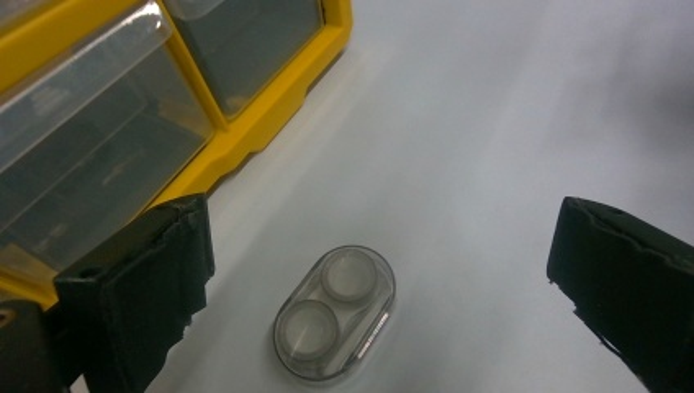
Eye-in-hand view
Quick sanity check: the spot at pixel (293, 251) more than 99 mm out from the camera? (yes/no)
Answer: yes
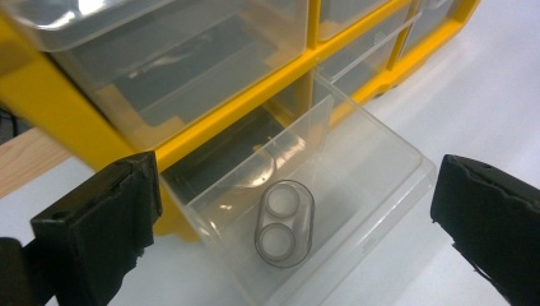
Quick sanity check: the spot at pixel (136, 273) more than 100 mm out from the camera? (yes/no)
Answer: yes
